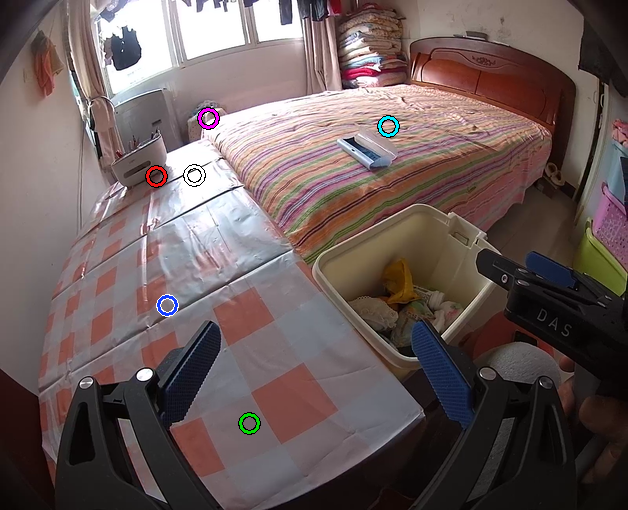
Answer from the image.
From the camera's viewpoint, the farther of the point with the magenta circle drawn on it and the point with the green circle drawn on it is the point with the magenta circle drawn on it.
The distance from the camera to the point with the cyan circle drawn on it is 65.9 centimetres.
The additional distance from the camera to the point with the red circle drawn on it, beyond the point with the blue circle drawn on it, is 38.9 centimetres.
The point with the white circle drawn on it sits 57.1 centimetres from the camera.
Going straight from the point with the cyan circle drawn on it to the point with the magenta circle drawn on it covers 189.4 centimetres.
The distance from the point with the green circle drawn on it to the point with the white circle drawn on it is 61.0 centimetres.
